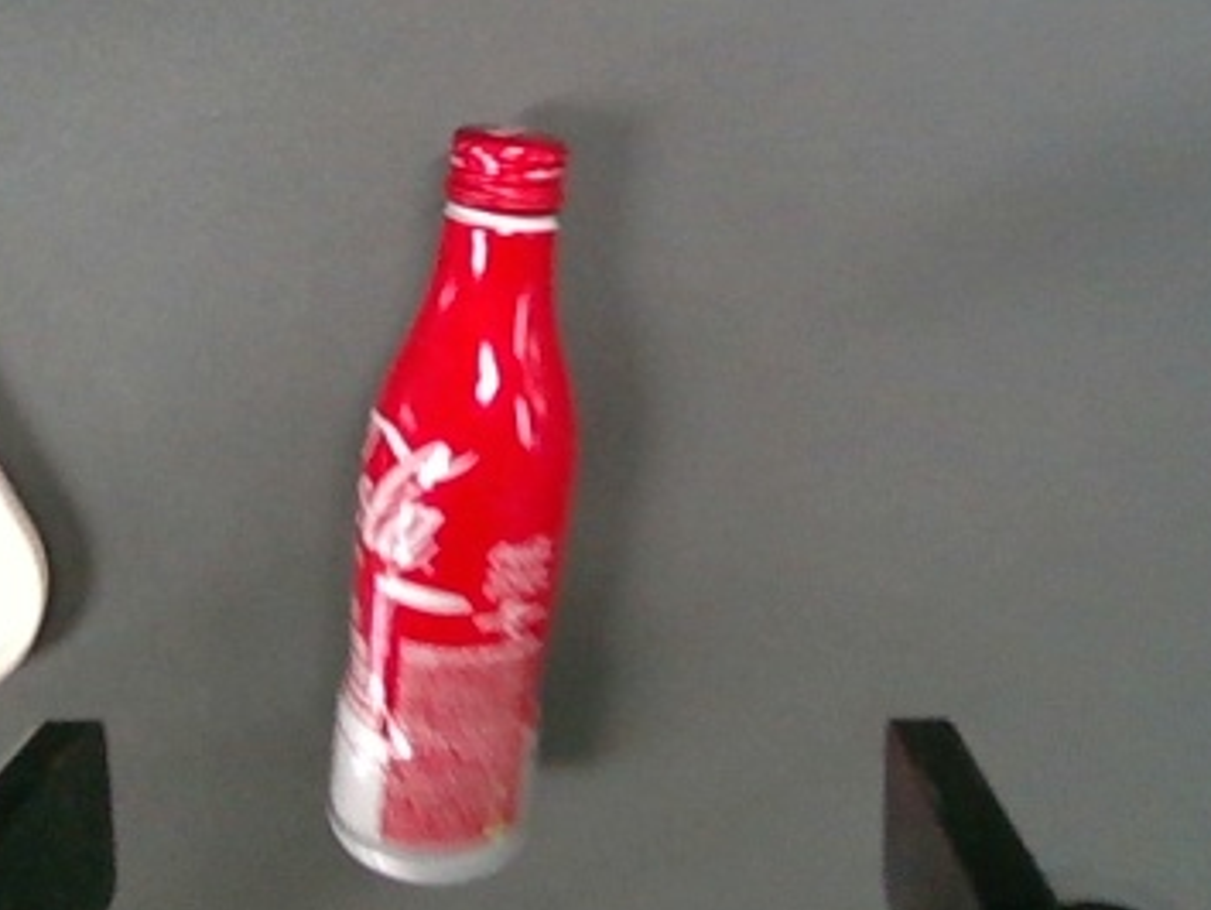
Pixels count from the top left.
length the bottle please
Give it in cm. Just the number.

18

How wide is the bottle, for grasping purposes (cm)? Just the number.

5

